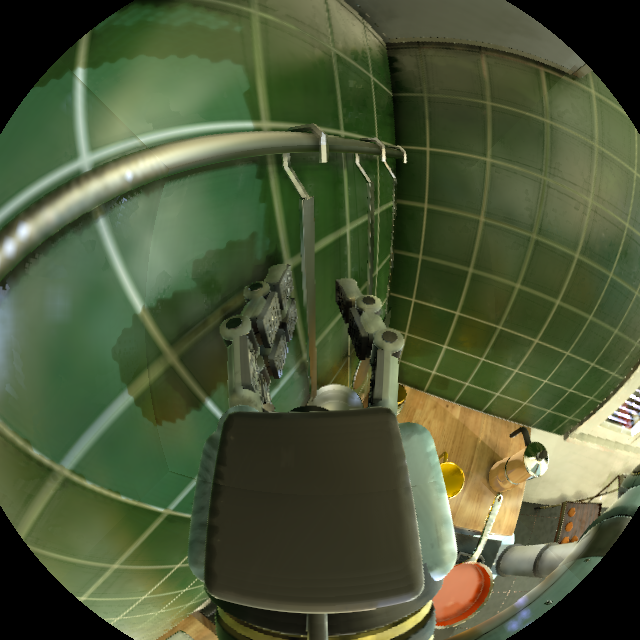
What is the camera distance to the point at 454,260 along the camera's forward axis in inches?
14.88

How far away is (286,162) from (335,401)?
0.28 metres

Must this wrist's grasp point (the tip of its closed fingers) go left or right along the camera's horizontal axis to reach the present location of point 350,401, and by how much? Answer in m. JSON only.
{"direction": "right", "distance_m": 0.045}

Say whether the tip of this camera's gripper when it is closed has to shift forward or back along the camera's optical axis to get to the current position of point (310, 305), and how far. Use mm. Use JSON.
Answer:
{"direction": "forward", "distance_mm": 25}

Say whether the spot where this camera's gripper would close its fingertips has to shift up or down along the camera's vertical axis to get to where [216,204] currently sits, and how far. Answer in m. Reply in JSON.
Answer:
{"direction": "up", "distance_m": 0.050}

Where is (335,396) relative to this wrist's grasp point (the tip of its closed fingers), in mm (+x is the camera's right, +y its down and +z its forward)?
(25, 121, 153)

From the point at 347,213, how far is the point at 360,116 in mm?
134

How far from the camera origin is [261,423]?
34 mm

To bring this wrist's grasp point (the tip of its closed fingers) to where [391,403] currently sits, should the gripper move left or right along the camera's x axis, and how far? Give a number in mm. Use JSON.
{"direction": "right", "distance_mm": 31}

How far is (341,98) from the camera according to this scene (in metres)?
0.15

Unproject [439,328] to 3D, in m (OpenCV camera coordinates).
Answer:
(0.291, 0.021, 0.489)

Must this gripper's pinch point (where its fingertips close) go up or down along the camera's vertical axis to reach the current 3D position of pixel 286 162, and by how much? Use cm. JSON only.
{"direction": "up", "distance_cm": 7.6}

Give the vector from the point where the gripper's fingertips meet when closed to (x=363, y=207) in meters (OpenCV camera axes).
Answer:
(0.060, -0.132, 0.117)

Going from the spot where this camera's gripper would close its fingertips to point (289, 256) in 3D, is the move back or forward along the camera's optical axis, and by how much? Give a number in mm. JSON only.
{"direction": "forward", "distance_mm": 27}

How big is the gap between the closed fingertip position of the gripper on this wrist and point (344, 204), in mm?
137

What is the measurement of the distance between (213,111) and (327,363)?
0.30 metres

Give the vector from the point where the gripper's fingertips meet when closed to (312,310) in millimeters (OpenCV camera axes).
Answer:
(-3, 7, 32)

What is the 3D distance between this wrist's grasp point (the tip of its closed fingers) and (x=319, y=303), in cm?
9.2

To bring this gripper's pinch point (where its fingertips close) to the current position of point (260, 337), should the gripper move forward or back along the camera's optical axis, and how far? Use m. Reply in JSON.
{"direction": "back", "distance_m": 0.040}

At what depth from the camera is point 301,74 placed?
0.10 meters
